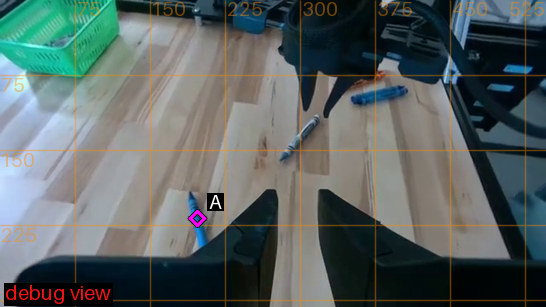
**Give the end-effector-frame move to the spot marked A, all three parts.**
Left: 8.8 cm / down: 9.9 cm / forward: 14.2 cm.

